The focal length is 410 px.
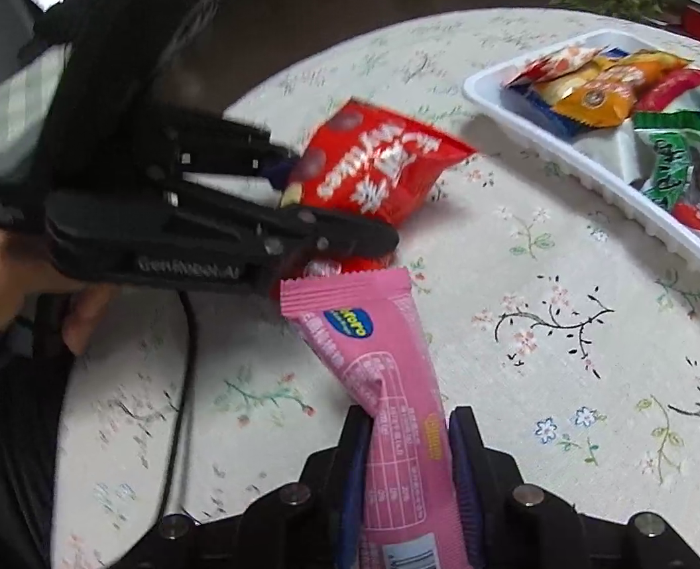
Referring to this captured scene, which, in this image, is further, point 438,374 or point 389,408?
point 438,374

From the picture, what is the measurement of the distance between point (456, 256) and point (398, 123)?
6.8 cm

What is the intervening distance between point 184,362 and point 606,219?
0.700ft

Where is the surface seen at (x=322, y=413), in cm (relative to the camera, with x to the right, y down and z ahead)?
(-1.1, 4.9, 15.1)

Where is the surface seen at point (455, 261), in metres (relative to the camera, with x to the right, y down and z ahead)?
(0.046, -0.010, 0.173)

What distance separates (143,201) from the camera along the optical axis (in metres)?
0.122

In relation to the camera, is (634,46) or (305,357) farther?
(634,46)

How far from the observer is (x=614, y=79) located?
163 millimetres

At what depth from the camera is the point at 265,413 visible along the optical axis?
0.158 meters

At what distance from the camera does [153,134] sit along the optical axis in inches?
5.19

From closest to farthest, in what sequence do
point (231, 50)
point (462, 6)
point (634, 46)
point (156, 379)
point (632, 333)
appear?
point (632, 333)
point (156, 379)
point (634, 46)
point (462, 6)
point (231, 50)

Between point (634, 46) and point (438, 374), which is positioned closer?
point (438, 374)

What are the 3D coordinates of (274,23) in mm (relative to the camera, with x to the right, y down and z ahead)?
(-512, -1587, 2085)

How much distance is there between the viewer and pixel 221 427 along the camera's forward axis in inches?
6.32

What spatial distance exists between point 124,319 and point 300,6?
264.2cm

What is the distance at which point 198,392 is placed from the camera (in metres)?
0.173

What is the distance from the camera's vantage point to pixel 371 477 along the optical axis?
0.318 feet

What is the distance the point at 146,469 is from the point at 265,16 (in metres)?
2.861

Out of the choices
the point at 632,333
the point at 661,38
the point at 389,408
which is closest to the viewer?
the point at 389,408

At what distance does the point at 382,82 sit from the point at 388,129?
0.438 feet

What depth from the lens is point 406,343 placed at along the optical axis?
11.9cm

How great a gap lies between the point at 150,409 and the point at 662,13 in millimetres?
2091

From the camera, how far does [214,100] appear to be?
5.415ft
